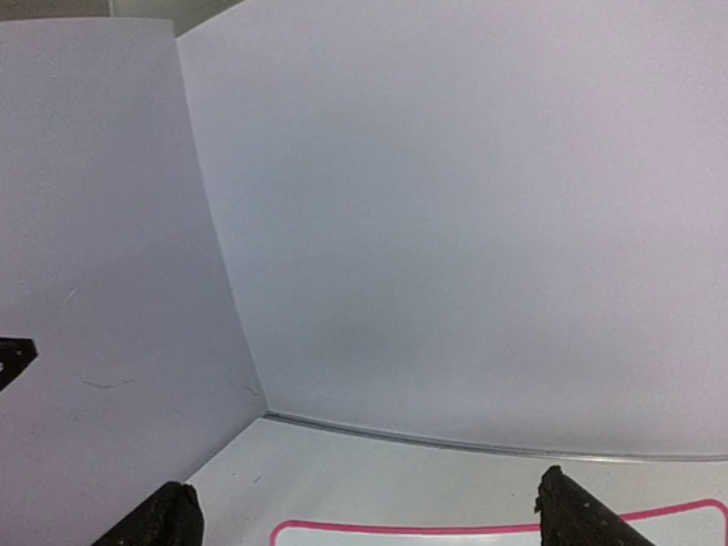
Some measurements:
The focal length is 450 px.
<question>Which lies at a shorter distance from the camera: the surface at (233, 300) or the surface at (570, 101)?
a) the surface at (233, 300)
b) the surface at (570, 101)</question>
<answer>b</answer>
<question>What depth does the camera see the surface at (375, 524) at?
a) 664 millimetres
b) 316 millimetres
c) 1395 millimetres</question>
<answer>a</answer>
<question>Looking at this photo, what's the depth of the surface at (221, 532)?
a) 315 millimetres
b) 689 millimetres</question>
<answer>b</answer>
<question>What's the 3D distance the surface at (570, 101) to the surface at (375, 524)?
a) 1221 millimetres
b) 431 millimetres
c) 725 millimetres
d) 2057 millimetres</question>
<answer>c</answer>
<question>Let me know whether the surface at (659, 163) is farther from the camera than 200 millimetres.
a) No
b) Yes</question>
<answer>b</answer>
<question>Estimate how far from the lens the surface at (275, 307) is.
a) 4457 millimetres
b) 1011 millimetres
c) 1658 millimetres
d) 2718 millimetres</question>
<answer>b</answer>
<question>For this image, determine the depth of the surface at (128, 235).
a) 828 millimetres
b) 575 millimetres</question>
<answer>a</answer>
